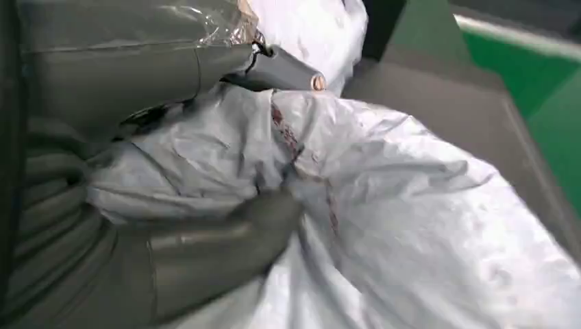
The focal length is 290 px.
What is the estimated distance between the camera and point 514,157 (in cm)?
21.4

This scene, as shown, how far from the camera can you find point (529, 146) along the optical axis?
0.224m

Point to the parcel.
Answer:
[412, 205]

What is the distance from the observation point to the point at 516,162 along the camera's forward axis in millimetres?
212

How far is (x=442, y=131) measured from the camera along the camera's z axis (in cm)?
21.9
